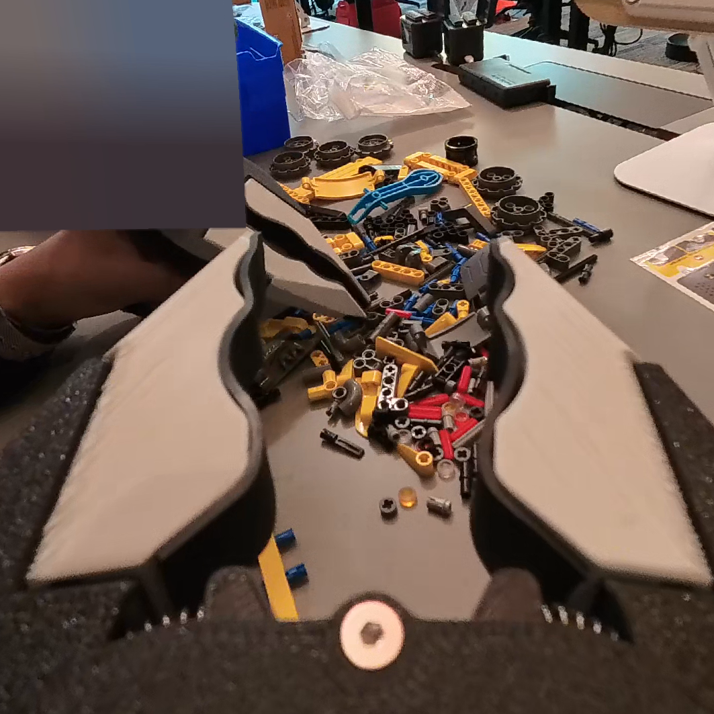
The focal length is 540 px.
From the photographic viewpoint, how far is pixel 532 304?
10.4cm

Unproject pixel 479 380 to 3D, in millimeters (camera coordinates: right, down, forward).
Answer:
(64, 10, 277)

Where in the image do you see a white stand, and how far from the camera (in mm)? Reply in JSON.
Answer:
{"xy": [668, 176], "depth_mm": 403}

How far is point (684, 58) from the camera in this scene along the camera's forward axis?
2624mm

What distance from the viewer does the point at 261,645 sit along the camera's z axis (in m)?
0.055

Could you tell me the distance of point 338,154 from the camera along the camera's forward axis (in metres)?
0.507

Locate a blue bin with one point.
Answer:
(260, 93)

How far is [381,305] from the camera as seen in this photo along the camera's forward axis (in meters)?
0.334

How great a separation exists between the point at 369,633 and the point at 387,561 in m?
0.176

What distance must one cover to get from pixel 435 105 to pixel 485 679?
24.04 inches

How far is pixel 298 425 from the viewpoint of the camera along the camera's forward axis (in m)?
0.284

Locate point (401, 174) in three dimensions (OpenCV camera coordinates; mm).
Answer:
(42, -165, 464)

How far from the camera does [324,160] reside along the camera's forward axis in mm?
507

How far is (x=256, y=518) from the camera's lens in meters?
0.076
